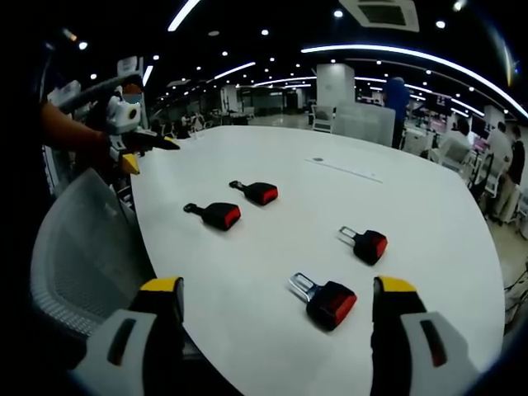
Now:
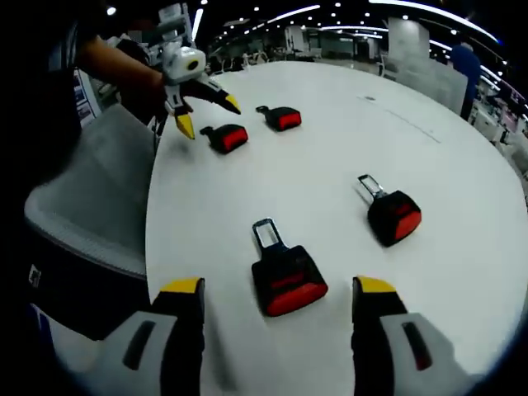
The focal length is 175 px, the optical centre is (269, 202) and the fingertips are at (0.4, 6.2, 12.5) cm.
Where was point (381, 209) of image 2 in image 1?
[361, 243]
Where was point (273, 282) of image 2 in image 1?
[328, 306]
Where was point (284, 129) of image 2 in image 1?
[266, 203]
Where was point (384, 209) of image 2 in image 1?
[362, 243]
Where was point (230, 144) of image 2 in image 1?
[229, 222]
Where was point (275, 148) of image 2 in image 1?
[264, 220]
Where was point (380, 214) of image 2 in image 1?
[361, 246]
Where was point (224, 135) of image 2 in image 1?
[223, 215]
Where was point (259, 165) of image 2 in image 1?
[261, 237]
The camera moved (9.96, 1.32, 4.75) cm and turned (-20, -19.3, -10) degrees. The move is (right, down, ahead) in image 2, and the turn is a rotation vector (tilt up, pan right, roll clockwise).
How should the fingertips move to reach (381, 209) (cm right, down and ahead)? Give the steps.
Match in image 1: (361, 243)
Lens distortion: significant, but it mostly cancels in the depth
With the camera's turn undone = (361, 243) rotated by (20, 19.3, 10) degrees = (444, 208)
Shift in x = 444 - 381 = 63 px
Pixels from centre = 444 - 269 = 175 px
Depth = (focal length * move right - pixels from centre * move ahead) / shift = (175 * 9.96 - 175 * 4.75) / 63 = (1743 - 831.25) / 63 = 911.75 / 63 = 14.5 cm
Right of the camera ≈ 10.9 cm
Down from the camera ≈ 0.6 cm
From the fingertips = (right, down, depth) - fingertips = (10.9, 0.6, 14.5) - (0.4, 6.2, 12.5) = (10.5, -5.6, 2.0) cm
Between the fingers? no
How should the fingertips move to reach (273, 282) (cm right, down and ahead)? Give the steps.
Match in image 1: (328, 306)
Lens distortion: too large to triangulate
Estimated depth ≈ 11.0 cm
Right of the camera ≈ 0.2 cm
Down from the camera ≈ 5.4 cm
From the fingertips = (right, down, depth) - fingertips = (0.2, 5.4, 11.0) - (0.4, 6.2, 12.5) = (-0.2, -0.8, -1.5) cm
Between the fingers? yes
